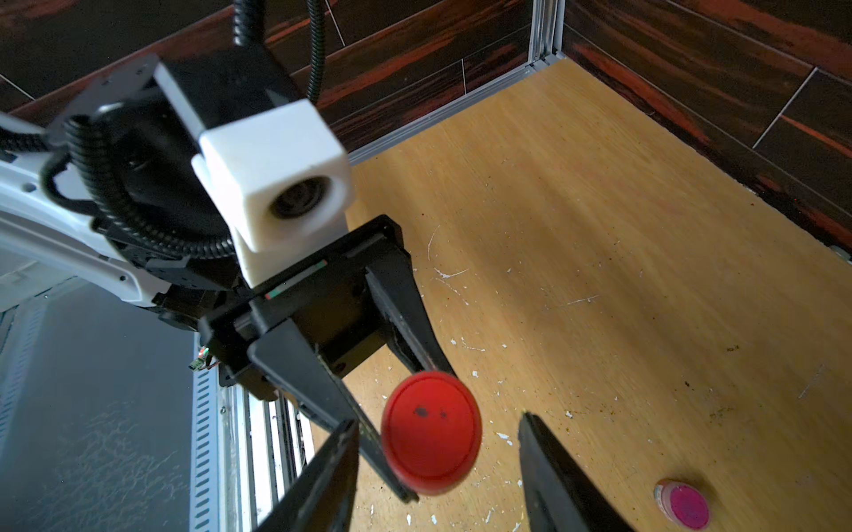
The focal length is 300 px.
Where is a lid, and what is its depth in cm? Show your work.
Location: (430, 418)
Endpoints: (381, 433), (481, 433)
Apparent size = 481 - 381 = 100 px
Actual size ≈ 3.2 cm
Depth = focal length × actual size / apparent size = 300 × 3.2 / 100 = 9.6 cm
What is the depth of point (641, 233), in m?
0.43
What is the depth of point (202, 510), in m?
0.40
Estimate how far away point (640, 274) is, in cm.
40.3
